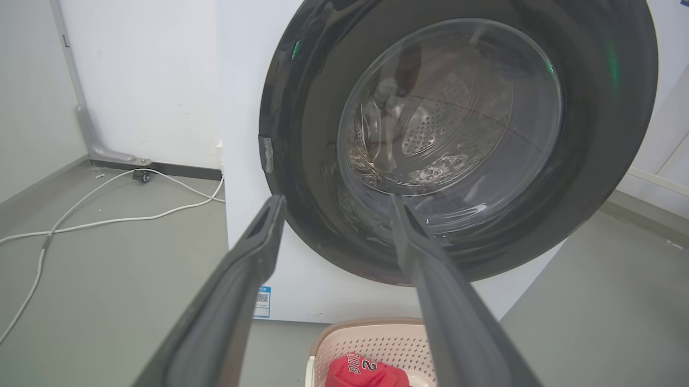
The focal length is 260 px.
Query: depth from camera for pixel (311, 236)
In cm, please.
Result: The depth is 40.5 cm.
Query: depth from camera for pixel (146, 294)
In cm, please.
Result: The depth is 62.7 cm.
Query: depth from camera for pixel (472, 98)
In cm, please.
Result: The depth is 38.6 cm.
Query: depth from camera for pixel (146, 115)
In cm, please.
Result: The depth is 94.1 cm.
Query: depth from camera for pixel (110, 194)
In cm, please.
Result: The depth is 92.8 cm.
